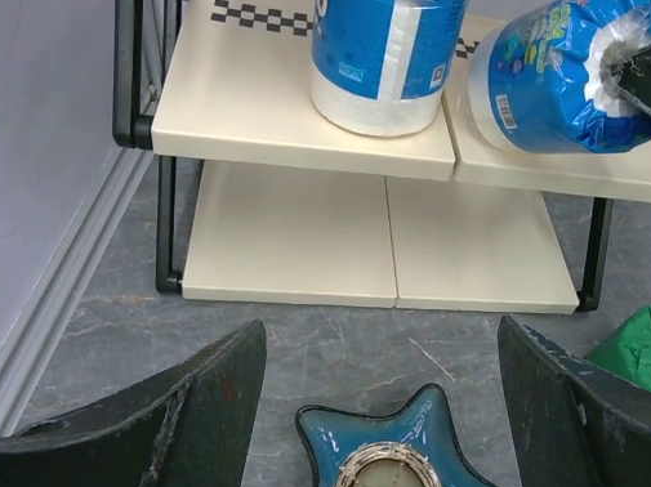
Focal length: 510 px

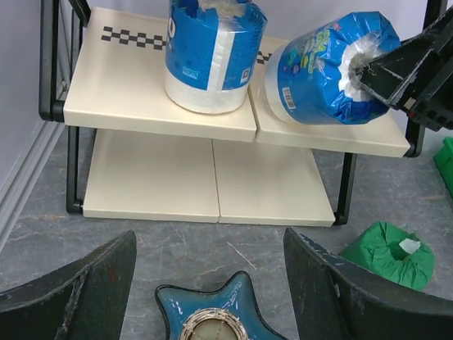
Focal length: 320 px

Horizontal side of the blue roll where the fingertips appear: left
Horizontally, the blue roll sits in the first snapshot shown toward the right.
